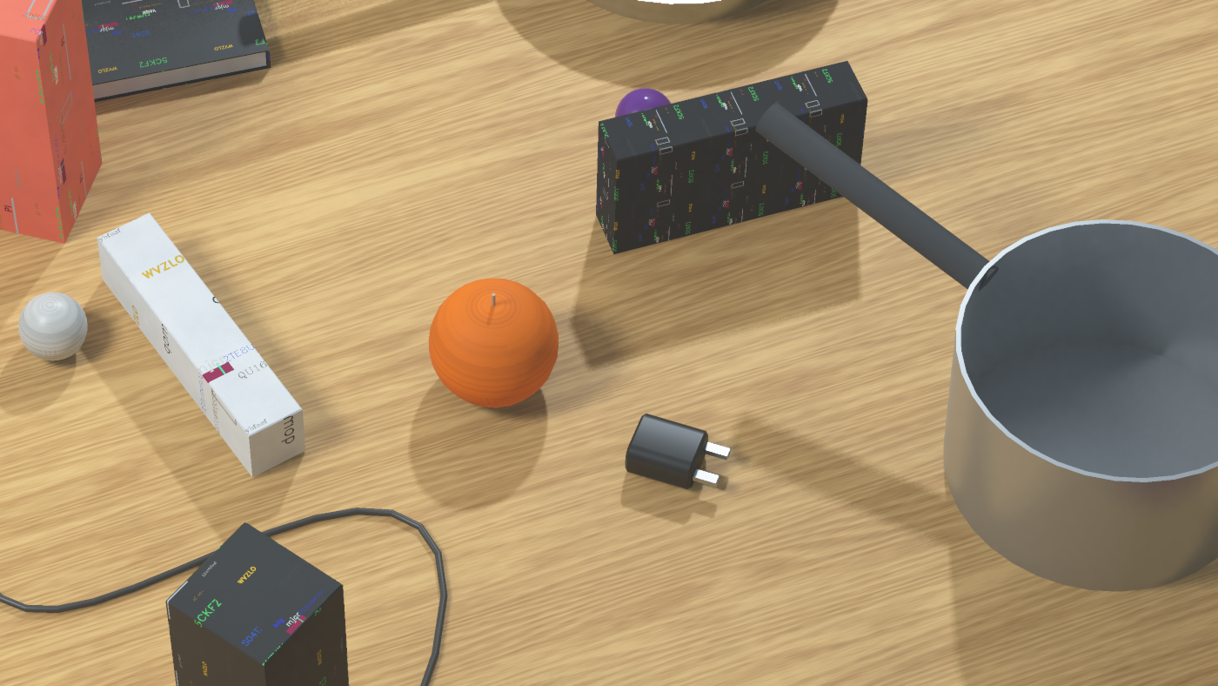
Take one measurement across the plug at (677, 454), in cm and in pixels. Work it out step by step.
Physical size ~ 3.8 cm
Endpoints: (669, 483), (686, 425)
Size in the image = sqrt((686 - 669)**2 + (483 - 425)**2) = 60 px
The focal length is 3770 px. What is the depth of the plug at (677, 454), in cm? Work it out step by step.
Distance = focal length * physical size / size in the image = 3770 * 3.8 / 60 = 238.8 cm
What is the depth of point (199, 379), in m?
2.32
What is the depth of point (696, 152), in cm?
238.1
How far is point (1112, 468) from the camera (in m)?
2.33
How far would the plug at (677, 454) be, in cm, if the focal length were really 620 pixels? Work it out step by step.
Distance = focal length * physical size / size in the image = 620 * 3.8 / 60 = 39.3 cm
